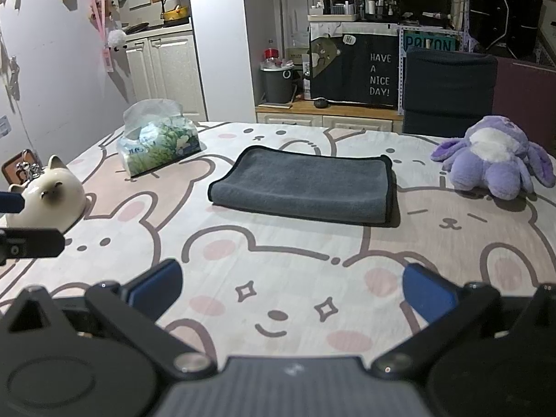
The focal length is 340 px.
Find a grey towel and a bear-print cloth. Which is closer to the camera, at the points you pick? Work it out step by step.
Grey towel: pixel (266, 181), depth ≈ 59.7 cm
Bear-print cloth: pixel (269, 285), depth ≈ 41.4 cm
Compare the depths: 41.4 < 59.7
Answer: bear-print cloth
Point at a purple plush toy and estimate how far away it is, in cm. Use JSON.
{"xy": [491, 158], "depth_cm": 51.2}
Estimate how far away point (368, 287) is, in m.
0.399
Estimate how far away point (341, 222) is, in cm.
51.0
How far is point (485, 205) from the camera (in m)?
0.511
